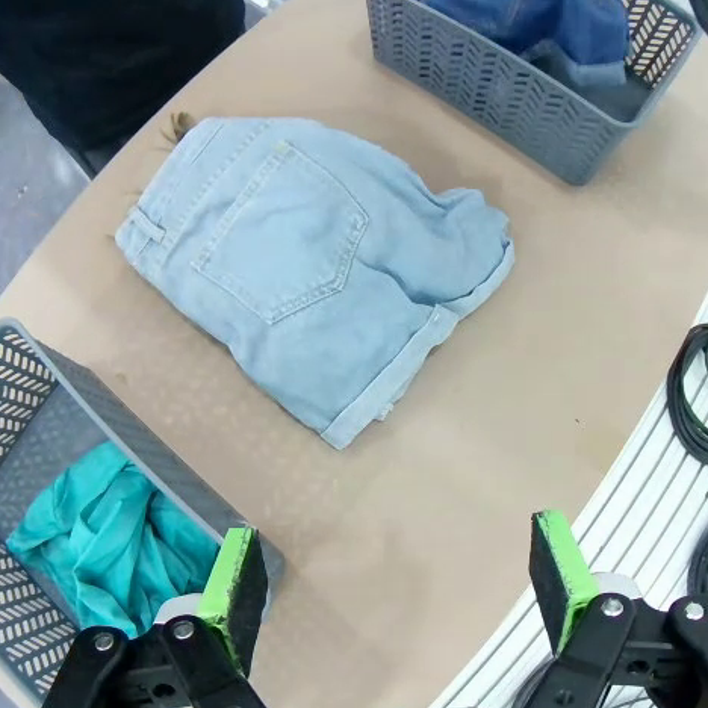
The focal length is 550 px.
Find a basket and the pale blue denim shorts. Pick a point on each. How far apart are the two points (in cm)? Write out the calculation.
Basket: pixel (568, 130), depth ≈ 44.6 cm
Pale blue denim shorts: pixel (295, 238), depth ≈ 41.7 cm
Offset across the image ≈ 26.2 cm
Depth offset = 44.6 - 41.7 = 2.9 cm
Straight-line distance = sqrt(offset across the image^2 + depth offset^2) = sqrt(26.2^2 + 2.9^2) = 26.4 cm
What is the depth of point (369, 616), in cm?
43.4
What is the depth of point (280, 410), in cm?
47.0
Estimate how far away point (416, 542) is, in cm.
44.8
